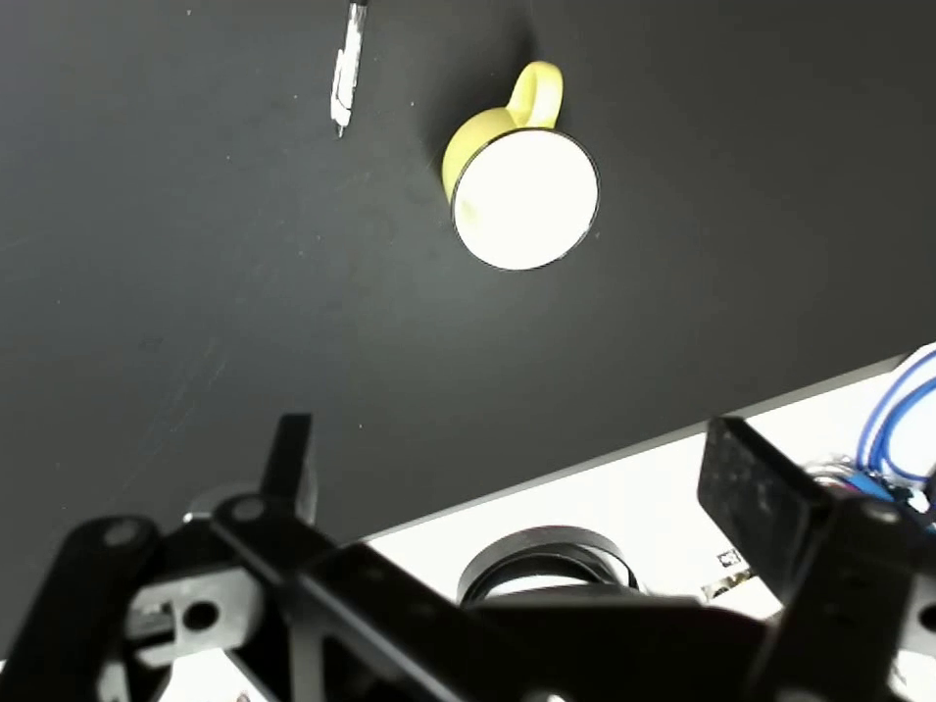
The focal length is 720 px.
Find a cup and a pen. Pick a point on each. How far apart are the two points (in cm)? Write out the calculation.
Cup: at (518, 170), depth ≈ 44.4 cm
Pen: at (349, 55), depth ≈ 48.9 cm
Offset in the image plane ≈ 13.9 cm
Depth offset = 48.9 - 44.4 = 4.5 cm
Straight-line distance = √(offset in the image plane² + depth offset²) = √(13.9² + 4.5²) = 14.6 cm
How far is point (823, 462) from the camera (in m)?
0.713
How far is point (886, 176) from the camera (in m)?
0.560
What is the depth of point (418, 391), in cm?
63.5
